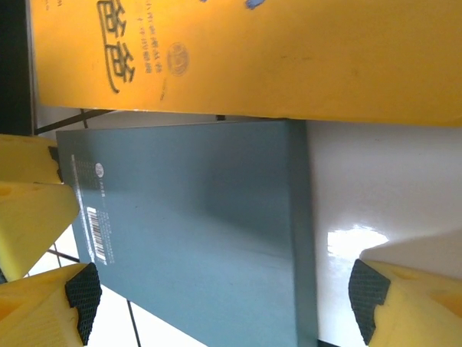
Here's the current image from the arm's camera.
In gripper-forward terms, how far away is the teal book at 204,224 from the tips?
About 20 millimetres

